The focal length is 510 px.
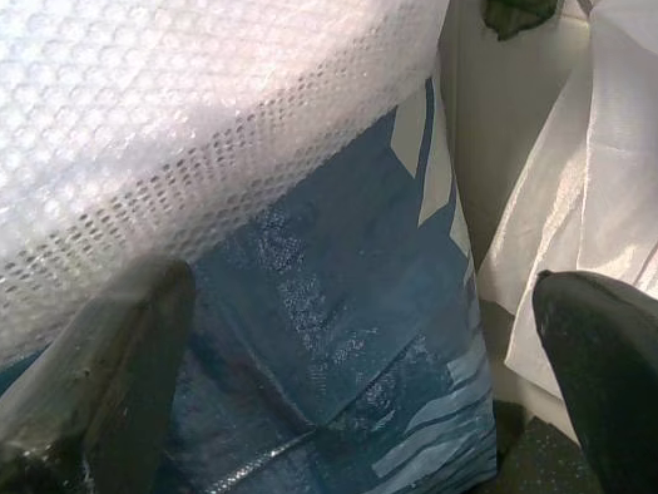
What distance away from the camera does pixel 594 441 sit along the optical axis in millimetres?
83

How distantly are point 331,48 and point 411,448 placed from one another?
417 mm

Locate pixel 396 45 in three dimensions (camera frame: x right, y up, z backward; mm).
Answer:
(45, 134, -334)

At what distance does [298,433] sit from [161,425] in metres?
0.36

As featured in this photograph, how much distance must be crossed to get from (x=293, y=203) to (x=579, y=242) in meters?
0.26

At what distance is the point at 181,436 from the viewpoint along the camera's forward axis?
1.186ft

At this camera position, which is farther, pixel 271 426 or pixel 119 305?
pixel 271 426

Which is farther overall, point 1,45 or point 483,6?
point 483,6

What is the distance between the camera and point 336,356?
415mm

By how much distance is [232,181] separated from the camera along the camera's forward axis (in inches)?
11.19

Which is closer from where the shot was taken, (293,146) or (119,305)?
(119,305)

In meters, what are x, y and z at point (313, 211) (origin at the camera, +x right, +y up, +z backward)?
(-0.011, 0.025, -0.361)

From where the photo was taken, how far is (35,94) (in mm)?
185

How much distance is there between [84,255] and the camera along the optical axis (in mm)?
244

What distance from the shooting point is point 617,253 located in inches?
16.20

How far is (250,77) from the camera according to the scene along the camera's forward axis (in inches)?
9.83

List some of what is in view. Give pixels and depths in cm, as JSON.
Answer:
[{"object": "blue wrapping", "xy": [329, 305], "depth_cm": 39.5}]

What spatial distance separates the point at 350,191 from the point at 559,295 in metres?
0.29
